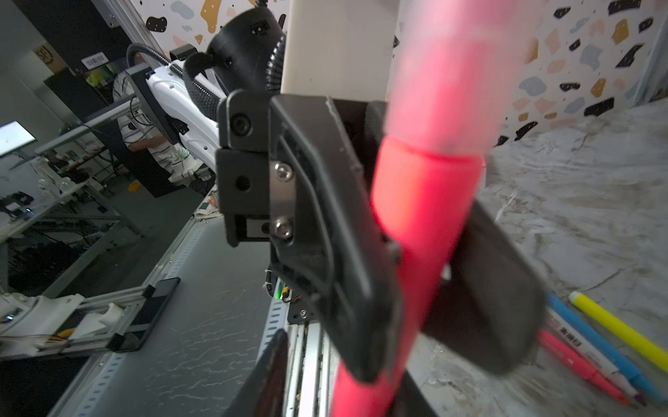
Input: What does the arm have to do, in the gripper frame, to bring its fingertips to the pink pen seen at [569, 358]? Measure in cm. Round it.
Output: 25cm to the right, 16cm down and 10cm forward
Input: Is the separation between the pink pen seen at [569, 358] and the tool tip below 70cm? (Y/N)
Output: Y
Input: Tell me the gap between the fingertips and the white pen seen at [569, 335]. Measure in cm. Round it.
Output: roughly 32cm
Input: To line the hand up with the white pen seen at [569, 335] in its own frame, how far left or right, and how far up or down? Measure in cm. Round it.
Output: 27cm to the right and 15cm down
